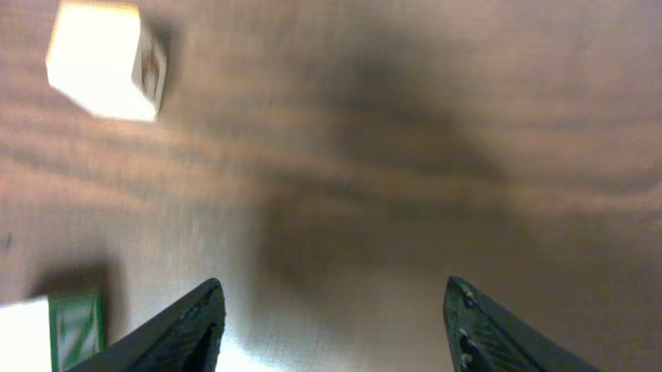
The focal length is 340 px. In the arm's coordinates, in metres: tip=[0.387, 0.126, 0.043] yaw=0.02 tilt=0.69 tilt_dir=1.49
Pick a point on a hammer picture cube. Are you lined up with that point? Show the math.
Hammer picture cube: at (107, 56)
Going straight down, the gripper lands at: (317, 295)
Gap right in the picture ≈ -0.083 m
Gap up in the picture ≈ 0.088 m
Picture right, in the arm's axes = (cos(yaw), sin(yaw)) = (cos(0.02), sin(0.02)) = (1.000, 0.020)
Picture up, in the arm's axes = (-sin(yaw), cos(yaw)) = (-0.020, 1.000)
Move = gap right × picture right + gap up × picture up = -0.083 × (1.000, 0.020) + 0.088 × (-0.020, 1.000) = (-0.085, 0.086) m
Goal = tip + move = (0.387, 0.126) + (-0.085, 0.086) = (0.302, 0.212) m
Length of the move = √((-0.085)² + 0.086²) = 0.121 m
Lined up (within 0.02 m)? 0.121 ≥ 0.02, so no
